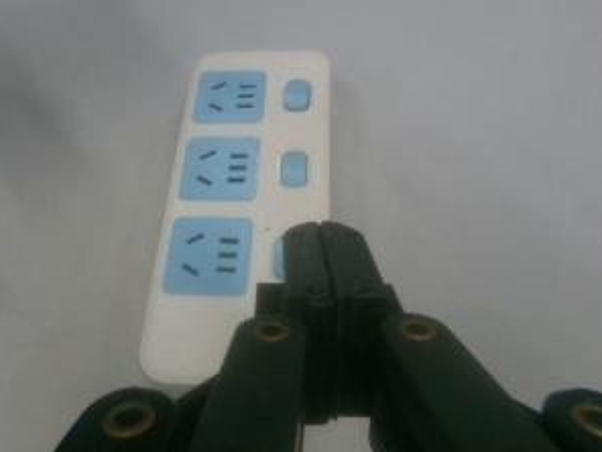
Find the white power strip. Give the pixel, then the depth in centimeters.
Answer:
(243, 188), 19.1 centimeters

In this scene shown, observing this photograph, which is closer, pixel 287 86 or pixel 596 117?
pixel 287 86

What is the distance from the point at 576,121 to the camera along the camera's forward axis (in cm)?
23.7

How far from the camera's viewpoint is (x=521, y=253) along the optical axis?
0.677ft

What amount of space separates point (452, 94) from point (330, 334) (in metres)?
0.206

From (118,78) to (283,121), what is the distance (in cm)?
12.2

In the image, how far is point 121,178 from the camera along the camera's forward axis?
0.755ft

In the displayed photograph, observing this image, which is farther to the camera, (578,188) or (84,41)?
(84,41)

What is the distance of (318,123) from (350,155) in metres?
0.033

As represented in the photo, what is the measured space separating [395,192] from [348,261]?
13.4 cm

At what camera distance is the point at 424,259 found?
0.206 metres

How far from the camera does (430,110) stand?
0.243 meters

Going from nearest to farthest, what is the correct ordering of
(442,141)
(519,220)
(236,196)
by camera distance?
1. (236,196)
2. (519,220)
3. (442,141)

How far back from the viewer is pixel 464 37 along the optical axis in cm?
26.6

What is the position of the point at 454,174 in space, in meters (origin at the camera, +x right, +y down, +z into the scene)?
(0.077, -0.026, 0.225)

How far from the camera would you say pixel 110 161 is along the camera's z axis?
0.770 feet

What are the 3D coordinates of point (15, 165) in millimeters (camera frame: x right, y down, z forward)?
(-158, -33, 235)

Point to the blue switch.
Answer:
(277, 257)

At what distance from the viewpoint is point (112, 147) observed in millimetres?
239
